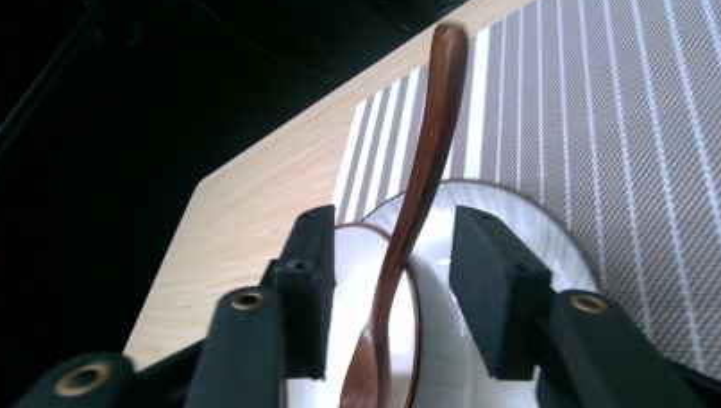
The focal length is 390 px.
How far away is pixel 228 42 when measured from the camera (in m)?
1.47

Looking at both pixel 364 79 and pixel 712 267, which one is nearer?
pixel 712 267

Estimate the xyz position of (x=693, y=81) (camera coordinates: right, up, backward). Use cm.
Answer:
(14.6, 5.4, -17.3)

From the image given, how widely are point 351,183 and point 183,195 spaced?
1186 mm

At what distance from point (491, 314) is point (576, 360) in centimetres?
2.3

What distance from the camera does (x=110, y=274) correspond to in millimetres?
1161

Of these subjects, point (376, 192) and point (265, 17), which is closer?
point (376, 192)

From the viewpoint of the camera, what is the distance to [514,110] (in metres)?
0.24

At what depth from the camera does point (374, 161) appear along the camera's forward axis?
0.33m

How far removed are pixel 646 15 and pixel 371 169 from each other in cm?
20.0

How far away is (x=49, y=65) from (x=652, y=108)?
1395mm

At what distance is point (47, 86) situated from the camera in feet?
3.50

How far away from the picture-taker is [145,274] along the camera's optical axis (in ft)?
4.05

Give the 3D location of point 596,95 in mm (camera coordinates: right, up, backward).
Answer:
(123, 57, -204)

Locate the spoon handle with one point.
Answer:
(430,145)

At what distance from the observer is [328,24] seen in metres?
1.50

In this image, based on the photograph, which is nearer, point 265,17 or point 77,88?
point 77,88

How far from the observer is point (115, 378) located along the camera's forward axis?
0.172 feet
